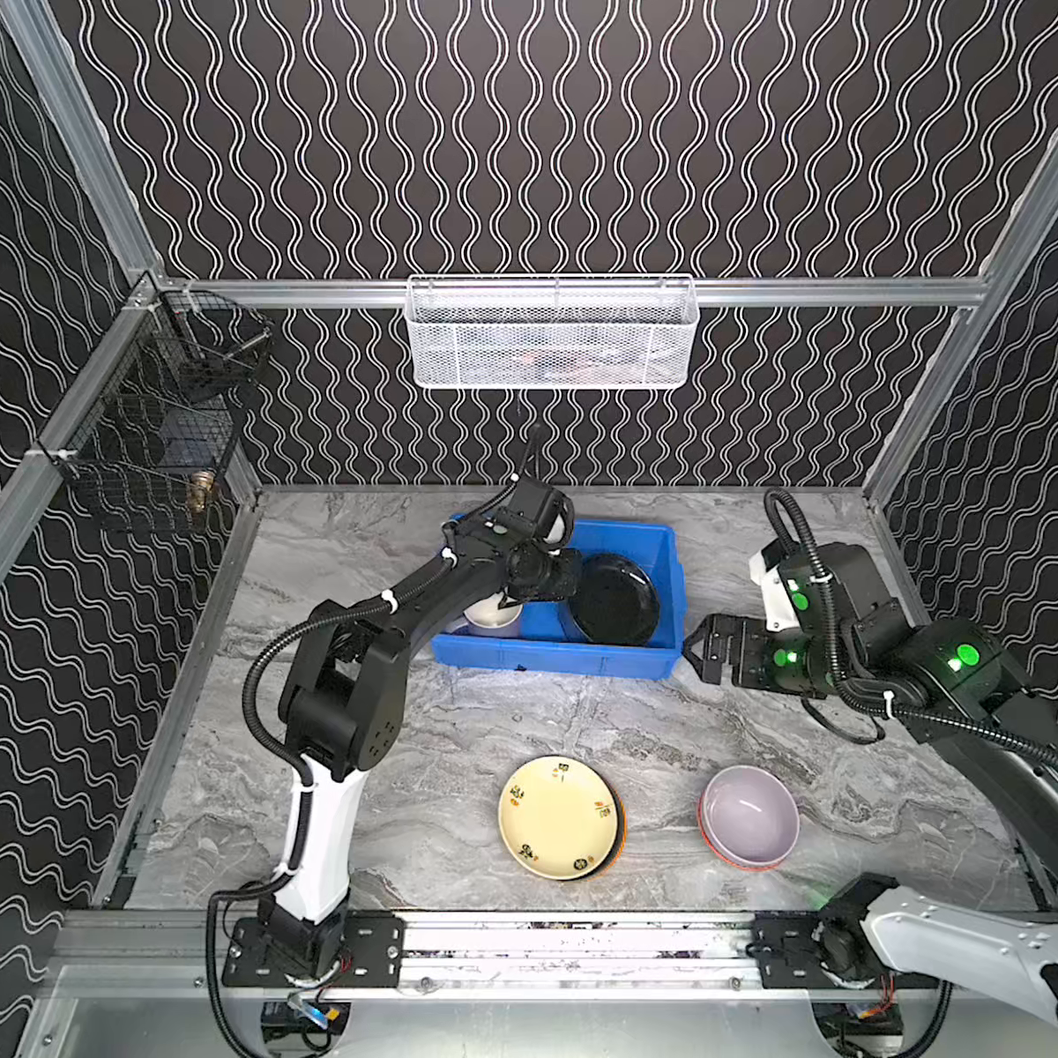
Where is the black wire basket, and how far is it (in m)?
(152, 448), 0.952 m
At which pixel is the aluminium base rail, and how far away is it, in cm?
(389, 956), 75.1 cm
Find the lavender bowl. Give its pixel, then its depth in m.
(748, 816), 0.831 m
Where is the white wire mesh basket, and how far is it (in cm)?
(631, 341), 96.3 cm
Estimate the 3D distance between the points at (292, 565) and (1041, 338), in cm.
115.0
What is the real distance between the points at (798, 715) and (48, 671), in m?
0.960
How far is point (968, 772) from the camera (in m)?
0.452
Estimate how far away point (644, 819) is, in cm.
85.7
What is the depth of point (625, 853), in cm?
82.9
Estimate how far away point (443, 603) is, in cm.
62.0
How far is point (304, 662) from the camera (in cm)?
56.1
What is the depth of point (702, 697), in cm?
96.4
